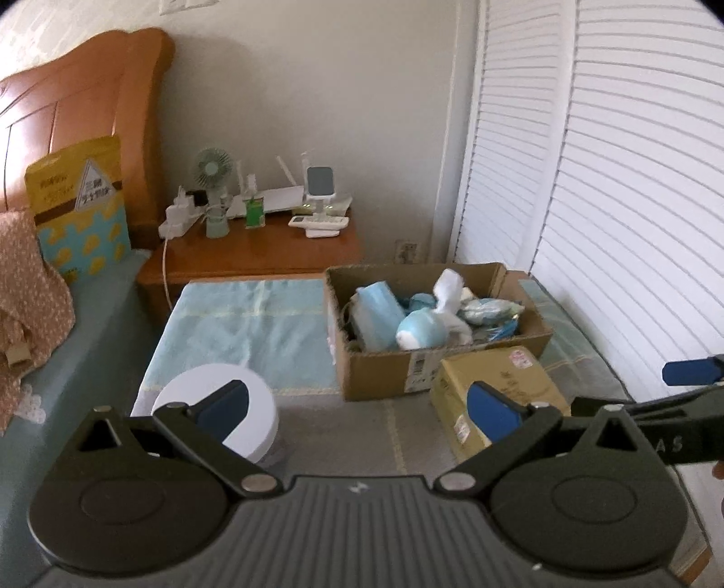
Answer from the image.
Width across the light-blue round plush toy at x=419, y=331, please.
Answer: About 1.8 inches.
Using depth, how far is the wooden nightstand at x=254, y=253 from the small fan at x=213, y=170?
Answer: About 9.0 inches.
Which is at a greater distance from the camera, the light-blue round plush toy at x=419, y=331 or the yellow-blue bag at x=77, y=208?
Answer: The yellow-blue bag.
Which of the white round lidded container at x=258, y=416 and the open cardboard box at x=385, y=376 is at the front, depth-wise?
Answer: The white round lidded container.
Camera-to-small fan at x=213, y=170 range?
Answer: About 26.5 inches.
